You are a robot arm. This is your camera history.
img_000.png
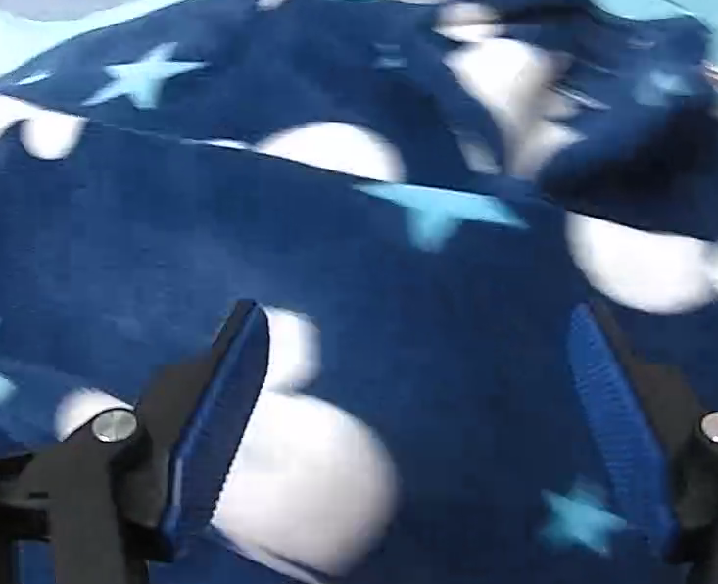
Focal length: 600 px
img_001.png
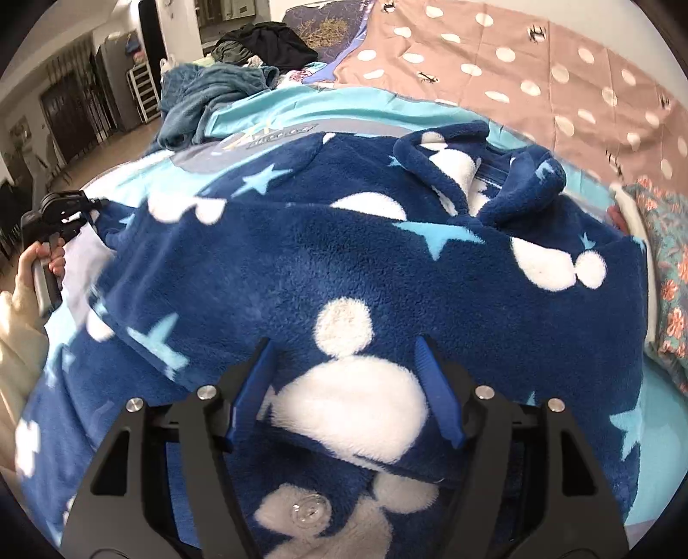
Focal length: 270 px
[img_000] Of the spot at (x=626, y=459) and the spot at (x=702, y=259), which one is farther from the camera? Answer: That would be the spot at (x=702, y=259).
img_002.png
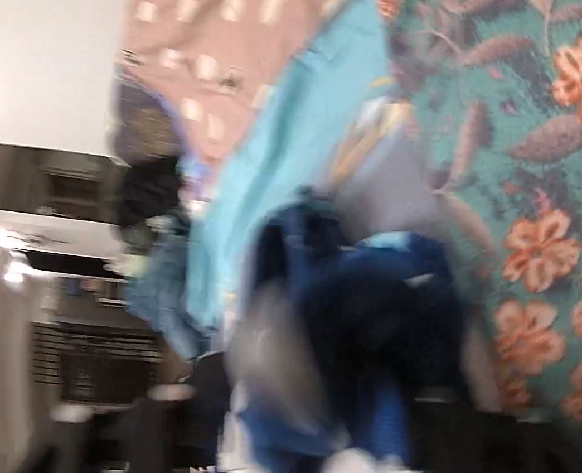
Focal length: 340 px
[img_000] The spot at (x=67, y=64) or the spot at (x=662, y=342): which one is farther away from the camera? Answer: the spot at (x=67, y=64)
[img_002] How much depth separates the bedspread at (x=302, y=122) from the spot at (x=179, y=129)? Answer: 57.2 cm behind.
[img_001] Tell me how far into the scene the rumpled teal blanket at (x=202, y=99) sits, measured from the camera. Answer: Somewhere near 55.7 cm.
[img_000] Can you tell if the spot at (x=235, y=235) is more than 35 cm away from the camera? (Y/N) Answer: N
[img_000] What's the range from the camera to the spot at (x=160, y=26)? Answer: The spot at (x=160, y=26) sits about 31.3 cm away.
